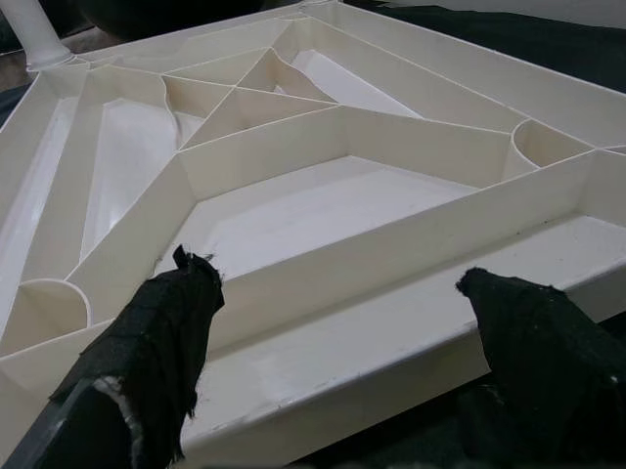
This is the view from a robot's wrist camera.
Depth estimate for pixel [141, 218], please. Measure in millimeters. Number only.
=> 188
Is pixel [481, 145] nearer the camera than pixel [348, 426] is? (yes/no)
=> no
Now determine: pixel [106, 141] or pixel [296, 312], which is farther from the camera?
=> pixel [106, 141]
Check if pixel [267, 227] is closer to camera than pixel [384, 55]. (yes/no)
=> yes
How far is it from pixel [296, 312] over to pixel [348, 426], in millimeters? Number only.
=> 42
